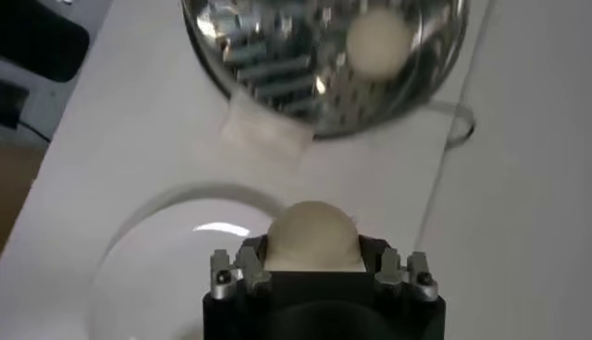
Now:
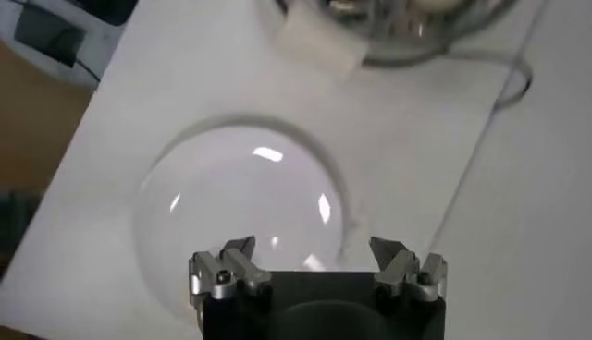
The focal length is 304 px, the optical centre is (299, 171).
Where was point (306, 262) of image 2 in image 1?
out of view
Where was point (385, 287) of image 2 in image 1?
on the gripper
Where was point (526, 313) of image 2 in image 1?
out of view
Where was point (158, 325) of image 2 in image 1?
out of view
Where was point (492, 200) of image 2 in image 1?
hidden
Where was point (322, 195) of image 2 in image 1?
hidden
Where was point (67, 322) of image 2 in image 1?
out of view
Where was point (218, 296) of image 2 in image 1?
on the gripper
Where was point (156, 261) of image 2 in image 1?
out of view
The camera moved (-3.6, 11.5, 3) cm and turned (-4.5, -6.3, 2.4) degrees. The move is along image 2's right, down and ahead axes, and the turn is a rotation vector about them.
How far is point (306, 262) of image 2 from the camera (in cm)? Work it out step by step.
Match in image 1: out of view, so can't triangulate
Depth ≈ 48.3 cm
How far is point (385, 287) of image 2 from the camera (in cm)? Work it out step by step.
Match in image 1: it moves with the camera, so can't triangulate
Depth ≈ 14.6 cm
